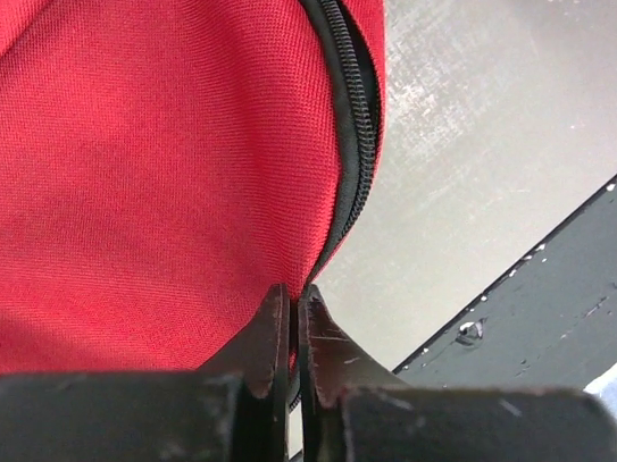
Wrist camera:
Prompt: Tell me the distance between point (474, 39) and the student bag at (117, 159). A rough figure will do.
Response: 18 cm

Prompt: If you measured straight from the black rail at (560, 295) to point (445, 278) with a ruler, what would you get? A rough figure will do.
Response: 8 cm

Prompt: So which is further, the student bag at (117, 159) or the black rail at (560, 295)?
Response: The black rail

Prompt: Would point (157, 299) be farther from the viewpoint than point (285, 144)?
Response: Yes

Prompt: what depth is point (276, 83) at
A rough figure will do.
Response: 14 cm

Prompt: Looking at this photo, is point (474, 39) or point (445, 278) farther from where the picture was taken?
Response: Point (445, 278)

